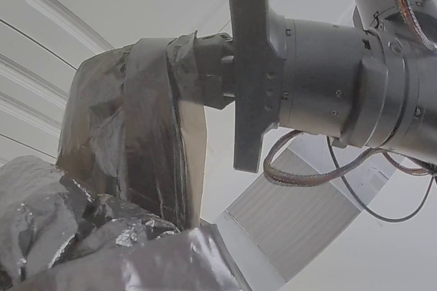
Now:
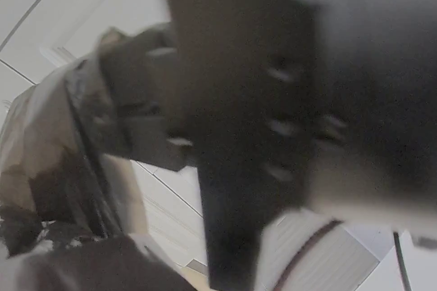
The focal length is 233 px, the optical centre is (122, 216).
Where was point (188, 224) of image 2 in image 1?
hidden
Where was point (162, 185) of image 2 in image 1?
hidden
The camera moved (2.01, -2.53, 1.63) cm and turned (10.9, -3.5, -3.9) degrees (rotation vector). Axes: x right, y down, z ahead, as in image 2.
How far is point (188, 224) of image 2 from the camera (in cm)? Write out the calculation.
Same point in image 1: hidden, so can't triangulate
Depth: about 70.1 cm
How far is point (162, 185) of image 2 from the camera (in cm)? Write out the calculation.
Same point in image 1: hidden, so can't triangulate
Depth: about 57.5 cm
